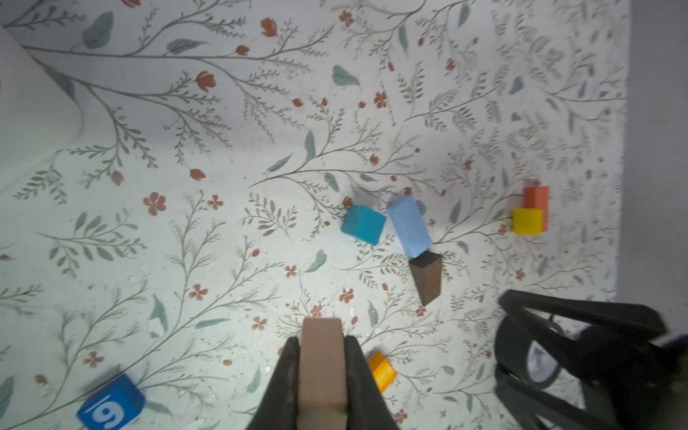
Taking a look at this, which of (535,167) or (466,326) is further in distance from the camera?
(535,167)

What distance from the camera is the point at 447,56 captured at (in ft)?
0.946

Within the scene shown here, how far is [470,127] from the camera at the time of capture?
1.006 ft

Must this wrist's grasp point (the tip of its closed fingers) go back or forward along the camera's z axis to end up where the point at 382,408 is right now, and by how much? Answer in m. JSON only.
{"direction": "back", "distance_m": 0.036}

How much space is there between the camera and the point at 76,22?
177mm

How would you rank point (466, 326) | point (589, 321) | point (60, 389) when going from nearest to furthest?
1. point (589, 321)
2. point (60, 389)
3. point (466, 326)

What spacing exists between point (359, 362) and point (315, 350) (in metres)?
0.015

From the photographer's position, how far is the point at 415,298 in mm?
295

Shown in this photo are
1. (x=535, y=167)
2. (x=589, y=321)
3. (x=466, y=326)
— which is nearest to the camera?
(x=589, y=321)

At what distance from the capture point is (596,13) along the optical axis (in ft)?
1.233

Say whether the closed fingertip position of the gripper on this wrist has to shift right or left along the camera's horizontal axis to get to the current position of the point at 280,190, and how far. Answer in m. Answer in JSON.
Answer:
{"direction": "left", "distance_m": 0.042}

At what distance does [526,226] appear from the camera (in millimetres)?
324

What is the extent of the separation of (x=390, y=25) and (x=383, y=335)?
32.4cm

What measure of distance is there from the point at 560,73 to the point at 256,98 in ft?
1.458

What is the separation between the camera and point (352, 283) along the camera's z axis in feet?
0.868

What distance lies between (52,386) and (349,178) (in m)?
0.292

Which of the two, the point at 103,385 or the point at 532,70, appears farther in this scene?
the point at 532,70

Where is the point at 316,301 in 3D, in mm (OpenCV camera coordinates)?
(-8, 86, 252)

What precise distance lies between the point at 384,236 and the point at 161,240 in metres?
0.216

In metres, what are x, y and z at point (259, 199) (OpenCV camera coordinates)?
(-0.061, -0.012, 0.227)

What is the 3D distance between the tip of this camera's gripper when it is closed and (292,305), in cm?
15.7

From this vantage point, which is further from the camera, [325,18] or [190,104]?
[325,18]

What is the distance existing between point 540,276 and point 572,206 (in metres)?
0.120

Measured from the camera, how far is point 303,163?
239 mm

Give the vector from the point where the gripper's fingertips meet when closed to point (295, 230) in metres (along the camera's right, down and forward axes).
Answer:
(-0.028, -0.034, 0.146)

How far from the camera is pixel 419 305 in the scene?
0.297 meters

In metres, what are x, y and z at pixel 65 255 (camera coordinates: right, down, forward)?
(-0.196, 0.031, 0.183)
